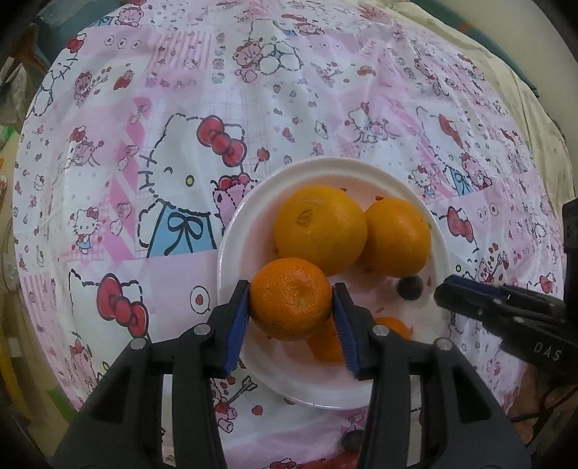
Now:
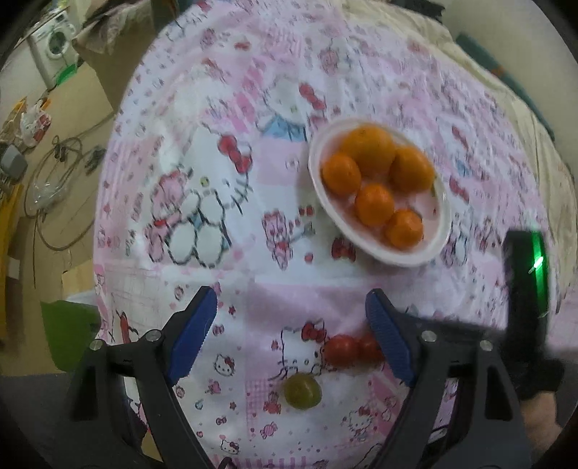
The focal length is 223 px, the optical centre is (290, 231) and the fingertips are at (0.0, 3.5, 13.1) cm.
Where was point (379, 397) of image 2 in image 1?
out of view
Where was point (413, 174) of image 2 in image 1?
[401, 260]
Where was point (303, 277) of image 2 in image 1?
[257, 431]
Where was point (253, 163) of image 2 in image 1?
[148, 316]
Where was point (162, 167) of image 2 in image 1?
[65, 332]
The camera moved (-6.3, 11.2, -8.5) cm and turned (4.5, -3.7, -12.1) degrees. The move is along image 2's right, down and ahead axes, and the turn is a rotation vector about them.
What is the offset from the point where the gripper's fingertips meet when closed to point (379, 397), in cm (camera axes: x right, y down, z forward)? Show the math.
Match in image 1: out of view, so can't triangulate
Estimated depth ≈ 15.5 cm
Right of the camera ≈ 8.5 cm
Down from the camera ≈ 15.7 cm
From the fingertips = (right, down, depth) − fingertips = (8.5, 15.7, 15.5) − (0.0, 3.5, 13.1) = (8.5, 12.2, 2.4) cm
Between the fingers? no
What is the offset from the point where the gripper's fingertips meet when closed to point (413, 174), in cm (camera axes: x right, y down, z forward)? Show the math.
Match in image 1: (401, 260)
Lens distortion: too large to triangulate
Estimated depth ≈ 22.1 cm
Right of the camera ≈ 14.1 cm
Down from the camera ≈ -6.5 cm
From the fingertips = (right, down, depth) − fingertips = (14.1, -6.5, 22.1) − (0.0, 3.5, 13.1) = (14.1, -10.0, 9.0) cm
Between the fingers? no
